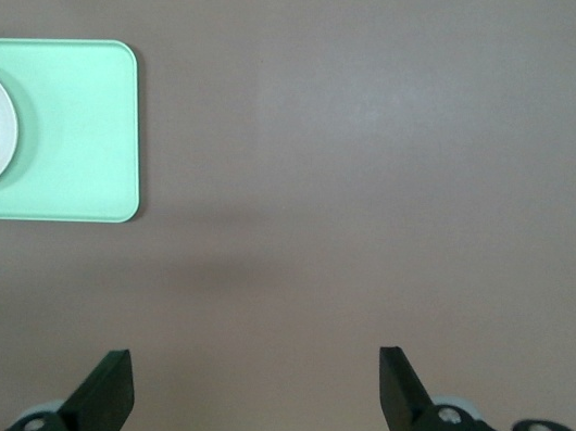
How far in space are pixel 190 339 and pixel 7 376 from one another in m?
0.315

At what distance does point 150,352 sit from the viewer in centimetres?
67.6

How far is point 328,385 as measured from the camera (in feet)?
2.222

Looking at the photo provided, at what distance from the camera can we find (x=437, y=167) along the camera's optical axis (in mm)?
617

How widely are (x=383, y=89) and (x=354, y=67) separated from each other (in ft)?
0.168

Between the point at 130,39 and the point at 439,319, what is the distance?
624 millimetres

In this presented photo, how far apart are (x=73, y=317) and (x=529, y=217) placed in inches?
28.40

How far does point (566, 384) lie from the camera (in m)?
0.667

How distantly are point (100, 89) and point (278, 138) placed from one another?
10.70 inches

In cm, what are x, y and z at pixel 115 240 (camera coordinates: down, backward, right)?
(3.8, -64.6, -26.6)

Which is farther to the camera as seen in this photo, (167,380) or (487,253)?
(167,380)

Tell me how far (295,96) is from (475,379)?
1.712ft

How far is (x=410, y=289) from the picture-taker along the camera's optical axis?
0.648 metres

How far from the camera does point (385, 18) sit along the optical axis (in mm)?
584

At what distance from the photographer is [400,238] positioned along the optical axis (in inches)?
25.01

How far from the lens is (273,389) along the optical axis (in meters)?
0.681

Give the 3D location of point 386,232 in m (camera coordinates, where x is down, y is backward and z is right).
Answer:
(0.026, -0.634, 0.147)

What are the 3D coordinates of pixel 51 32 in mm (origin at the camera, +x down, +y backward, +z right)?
(-268, -596, -345)

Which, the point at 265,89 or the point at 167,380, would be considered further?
the point at 167,380

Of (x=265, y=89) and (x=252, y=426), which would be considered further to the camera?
(x=252, y=426)

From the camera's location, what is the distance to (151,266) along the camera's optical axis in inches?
25.66
